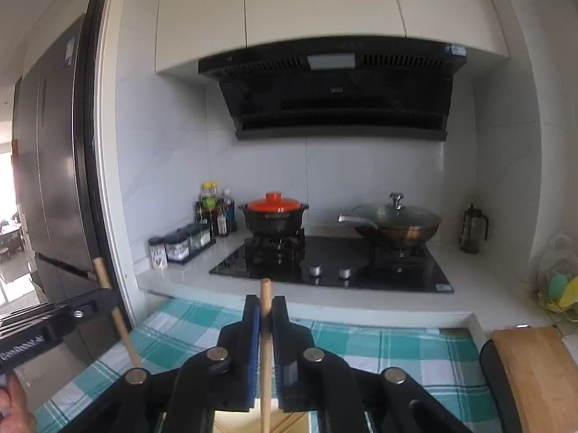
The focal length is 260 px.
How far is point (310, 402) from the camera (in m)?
0.065
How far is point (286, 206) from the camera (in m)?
0.882
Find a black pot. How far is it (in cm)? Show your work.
Pixel: (262, 223)
Edges: (245, 221), (302, 221)
Span in the image = 302 - 245 = 57 px
Real span ≈ 20.0 cm
Depth = focal length · real span / span in the image = 260 · 20.0 / 57 = 91.2 cm
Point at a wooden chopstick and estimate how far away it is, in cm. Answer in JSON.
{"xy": [293, 418], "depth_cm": 27.9}
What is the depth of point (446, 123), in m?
0.764
